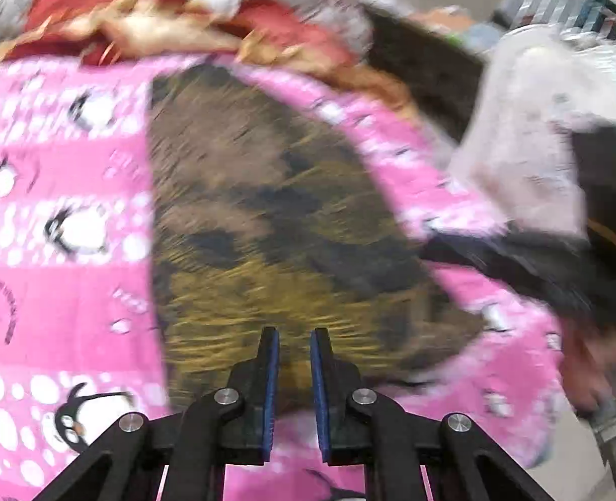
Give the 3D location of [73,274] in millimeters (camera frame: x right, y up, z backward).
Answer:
(-145, -13, -151)

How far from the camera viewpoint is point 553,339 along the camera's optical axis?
34.1cm

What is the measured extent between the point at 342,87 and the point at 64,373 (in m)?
0.614

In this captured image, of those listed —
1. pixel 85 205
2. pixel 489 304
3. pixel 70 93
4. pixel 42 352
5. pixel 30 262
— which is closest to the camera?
pixel 42 352

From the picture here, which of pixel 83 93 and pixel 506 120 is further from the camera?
pixel 506 120

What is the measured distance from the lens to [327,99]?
1.320 feet

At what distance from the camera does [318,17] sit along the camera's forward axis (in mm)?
868

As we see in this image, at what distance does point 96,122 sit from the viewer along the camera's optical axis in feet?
0.710

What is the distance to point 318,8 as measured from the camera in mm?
858

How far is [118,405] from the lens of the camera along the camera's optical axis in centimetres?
12.0

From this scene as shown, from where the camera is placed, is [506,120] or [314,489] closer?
[314,489]

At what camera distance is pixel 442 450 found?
60mm

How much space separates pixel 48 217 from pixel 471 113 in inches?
45.93

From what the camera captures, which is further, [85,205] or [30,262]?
[85,205]

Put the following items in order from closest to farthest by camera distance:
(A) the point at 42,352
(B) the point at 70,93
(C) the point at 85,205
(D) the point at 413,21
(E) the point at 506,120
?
(A) the point at 42,352 → (C) the point at 85,205 → (B) the point at 70,93 → (E) the point at 506,120 → (D) the point at 413,21

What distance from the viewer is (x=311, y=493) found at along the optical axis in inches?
4.93

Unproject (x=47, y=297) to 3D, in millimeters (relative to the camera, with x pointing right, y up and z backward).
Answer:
(-156, -26, -135)

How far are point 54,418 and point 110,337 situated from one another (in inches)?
2.29

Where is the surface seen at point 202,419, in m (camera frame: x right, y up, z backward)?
(-0.025, -0.041, -0.064)

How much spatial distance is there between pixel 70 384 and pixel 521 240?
0.949ft

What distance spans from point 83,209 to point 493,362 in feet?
1.246

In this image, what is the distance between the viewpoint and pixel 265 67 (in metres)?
0.392

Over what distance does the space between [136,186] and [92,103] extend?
120mm
